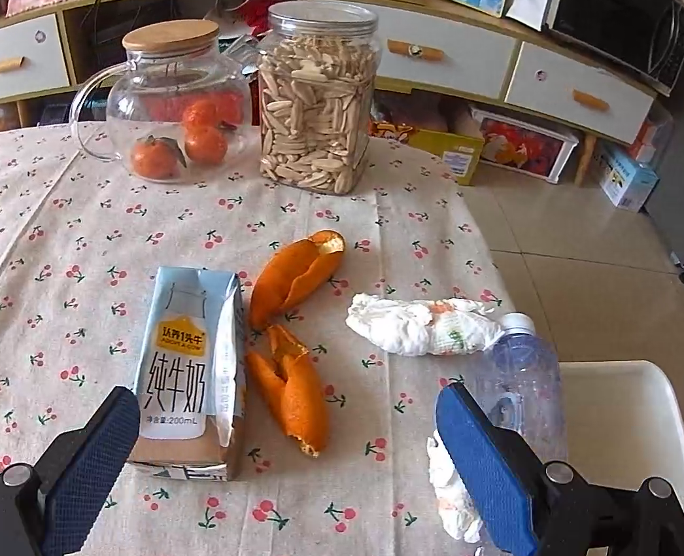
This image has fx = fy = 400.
- the milk carton near <191, 373> distance from viewpoint: 19 cm.
- lens-to-pixel <384, 46> distance: 75 cm.
- the bin near <624, 393> camera range: 36 cm.
